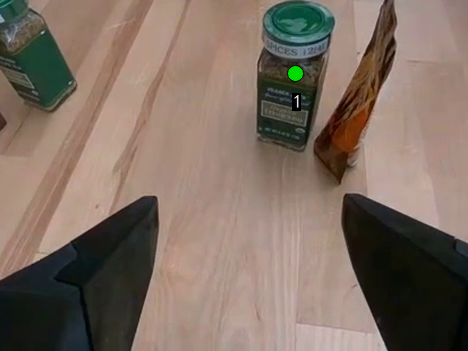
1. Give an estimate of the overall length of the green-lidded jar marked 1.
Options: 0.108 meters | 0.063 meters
0.108 meters
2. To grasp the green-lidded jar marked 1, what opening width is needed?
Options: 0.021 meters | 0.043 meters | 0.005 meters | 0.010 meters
0.043 meters
